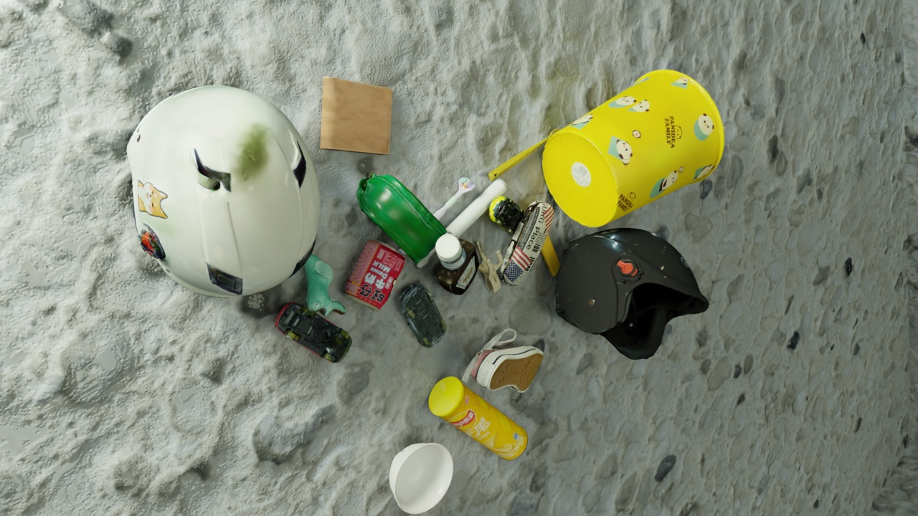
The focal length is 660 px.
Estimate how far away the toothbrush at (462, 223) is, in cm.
109.9
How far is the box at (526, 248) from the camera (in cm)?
118.3
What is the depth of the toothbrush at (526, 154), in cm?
117.6
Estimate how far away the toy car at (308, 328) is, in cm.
94.7
